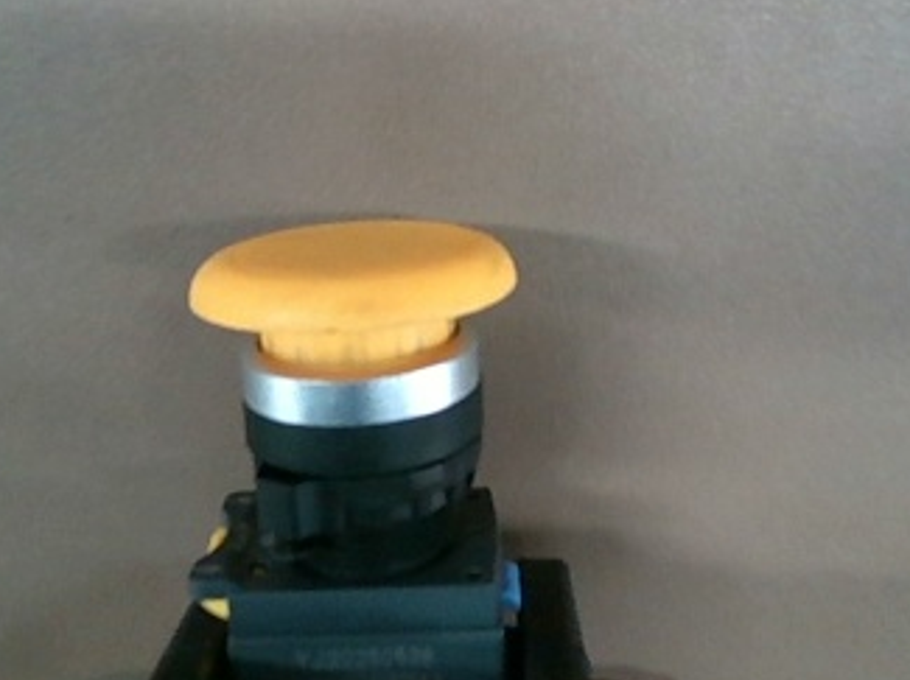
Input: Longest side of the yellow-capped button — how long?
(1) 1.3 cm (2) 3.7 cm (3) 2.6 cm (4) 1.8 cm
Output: 2
